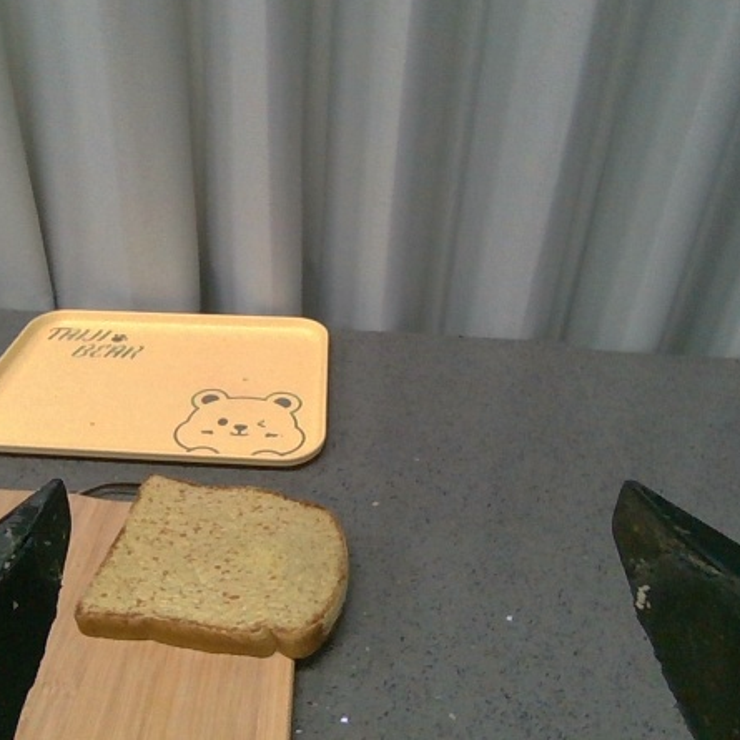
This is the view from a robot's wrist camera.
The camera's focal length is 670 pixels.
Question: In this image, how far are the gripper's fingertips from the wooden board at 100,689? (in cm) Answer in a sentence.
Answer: The wooden board at 100,689 is located 30.6 cm from the end effector's fingertips.

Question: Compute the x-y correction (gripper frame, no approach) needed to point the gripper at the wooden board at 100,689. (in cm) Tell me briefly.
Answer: Go 9.9 cm left and 25.7 cm down.

